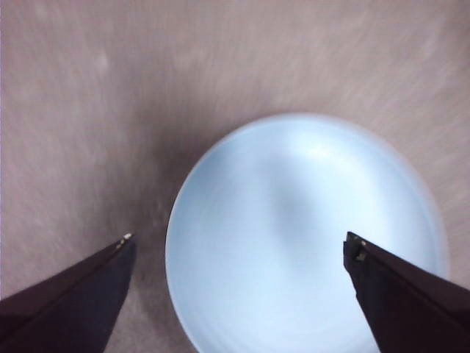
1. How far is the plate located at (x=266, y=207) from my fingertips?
12.9 cm
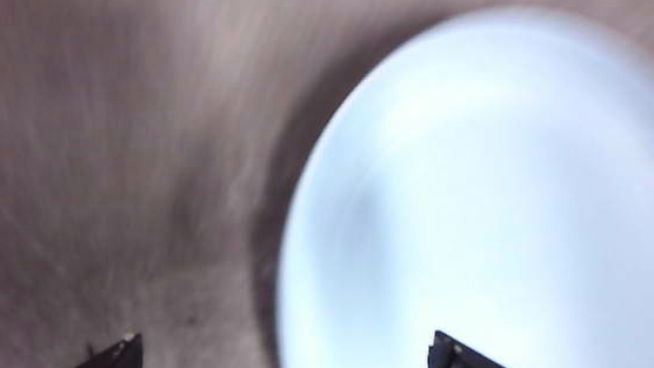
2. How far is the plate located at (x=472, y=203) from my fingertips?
10.8 cm
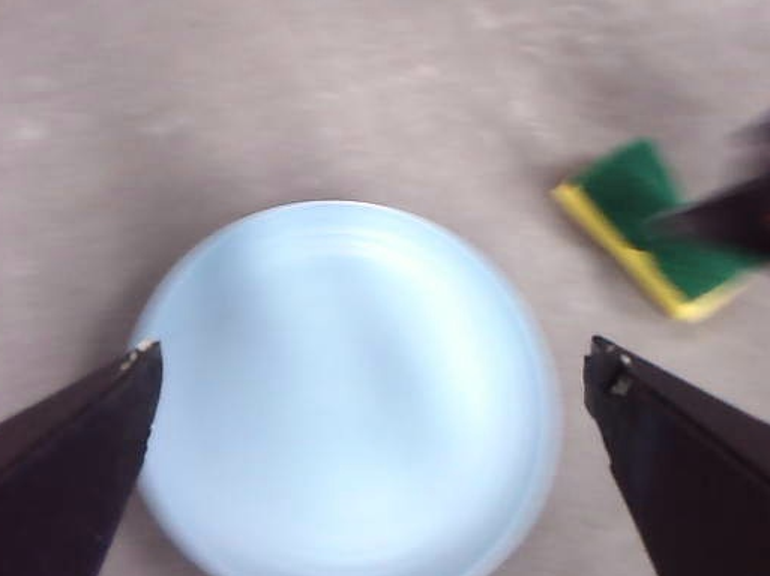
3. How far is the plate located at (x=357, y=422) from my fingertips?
21.9 cm
